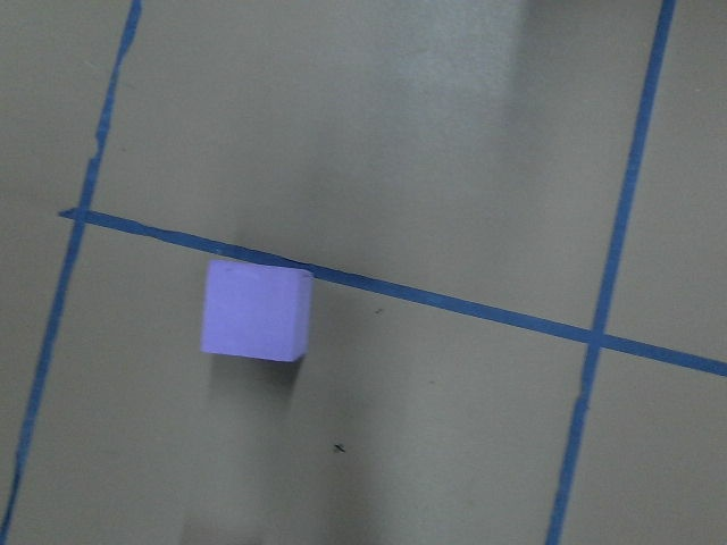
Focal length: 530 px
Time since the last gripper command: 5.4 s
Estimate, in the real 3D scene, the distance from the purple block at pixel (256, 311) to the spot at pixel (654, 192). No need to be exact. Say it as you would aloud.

Thirty centimetres

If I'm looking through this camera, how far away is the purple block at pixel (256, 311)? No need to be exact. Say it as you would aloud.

Thirty-four centimetres

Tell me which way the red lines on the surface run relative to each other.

The lines are blue, not red; they cross each other.

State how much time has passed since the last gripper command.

5.4 s

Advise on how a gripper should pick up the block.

Center the gripper over the block, line the fingers up with two opposite sides, and close gently.

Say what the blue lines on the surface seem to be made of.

Adhesive tape

